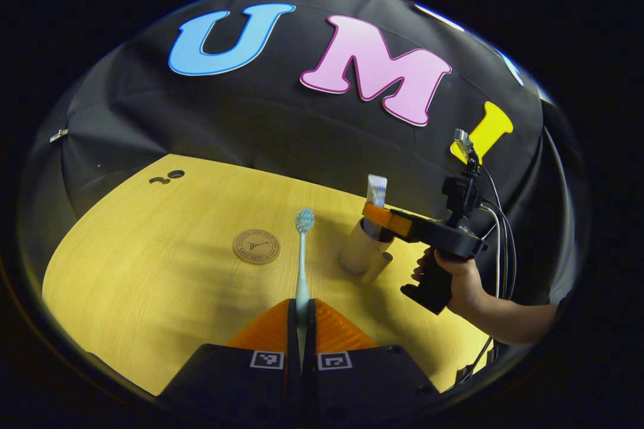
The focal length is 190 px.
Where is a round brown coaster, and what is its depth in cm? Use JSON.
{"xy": [256, 246], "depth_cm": 34.8}
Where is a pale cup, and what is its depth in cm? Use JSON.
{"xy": [361, 252], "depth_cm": 32.0}
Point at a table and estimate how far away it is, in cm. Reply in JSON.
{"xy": [149, 286], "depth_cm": 20.9}
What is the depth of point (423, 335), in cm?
23.3
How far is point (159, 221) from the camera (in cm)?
31.9
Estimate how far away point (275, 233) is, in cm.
39.3
